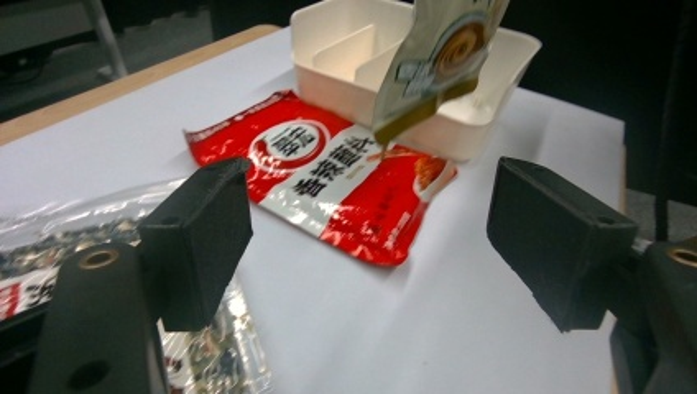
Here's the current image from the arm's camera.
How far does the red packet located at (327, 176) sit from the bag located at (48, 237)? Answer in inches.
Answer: Approximately 8.0 in
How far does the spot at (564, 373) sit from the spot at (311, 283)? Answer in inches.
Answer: Approximately 6.6 in
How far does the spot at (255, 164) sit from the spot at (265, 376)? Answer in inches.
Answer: Approximately 7.1 in
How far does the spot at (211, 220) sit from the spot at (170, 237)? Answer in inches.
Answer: Approximately 0.5 in
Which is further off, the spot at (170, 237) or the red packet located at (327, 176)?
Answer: The red packet located at (327, 176)
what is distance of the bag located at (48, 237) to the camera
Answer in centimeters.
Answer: Approximately 24.0 cm
